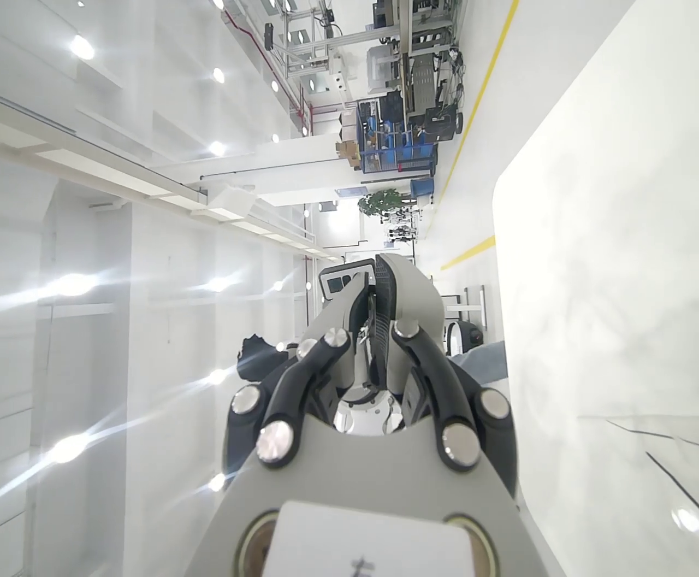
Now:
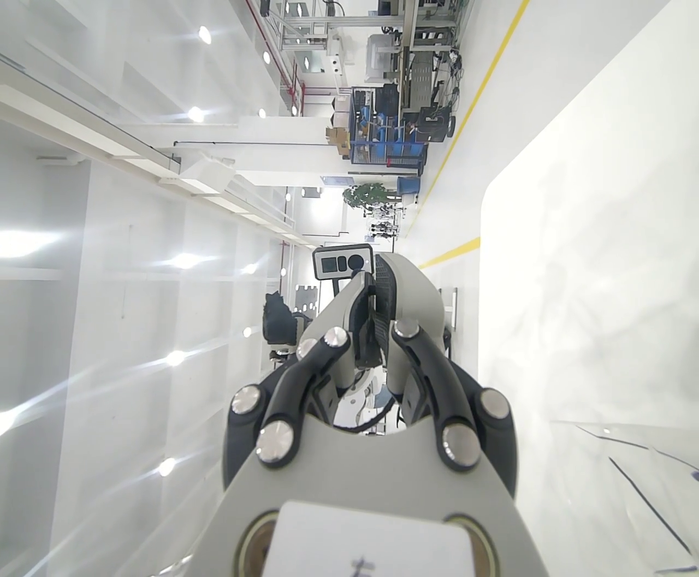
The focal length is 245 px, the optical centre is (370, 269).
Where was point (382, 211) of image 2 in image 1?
[398, 215]
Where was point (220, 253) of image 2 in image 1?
[249, 274]
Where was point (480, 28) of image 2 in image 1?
[478, 22]
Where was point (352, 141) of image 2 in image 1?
[362, 152]
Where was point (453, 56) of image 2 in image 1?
[453, 53]
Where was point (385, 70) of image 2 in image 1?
[387, 79]
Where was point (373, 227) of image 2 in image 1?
[391, 232]
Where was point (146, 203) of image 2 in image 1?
[181, 235]
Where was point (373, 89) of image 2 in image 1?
[377, 99]
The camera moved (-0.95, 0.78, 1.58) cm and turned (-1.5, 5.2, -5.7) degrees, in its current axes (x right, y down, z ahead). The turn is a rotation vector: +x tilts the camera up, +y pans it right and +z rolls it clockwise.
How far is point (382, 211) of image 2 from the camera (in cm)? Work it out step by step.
Match in image 1: (398, 215)
Lens distortion: small
Corrected for the turn = (398, 215) rotated by (1.5, -5.2, 5.7) degrees = (381, 211)
Parallax in x = 381 - 382 = -1 px, too small to triangulate
Depth ≈ 691.2 cm
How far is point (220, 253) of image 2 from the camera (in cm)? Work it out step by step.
Match in image 1: (249, 274)
Lens distortion: small
Corrected for the turn = (249, 274) rotated by (1.5, -5.2, 5.7) degrees = (220, 254)
Parallax in y = 254 - 253 = 1 px, too small to triangulate
Depth ≈ 511.4 cm
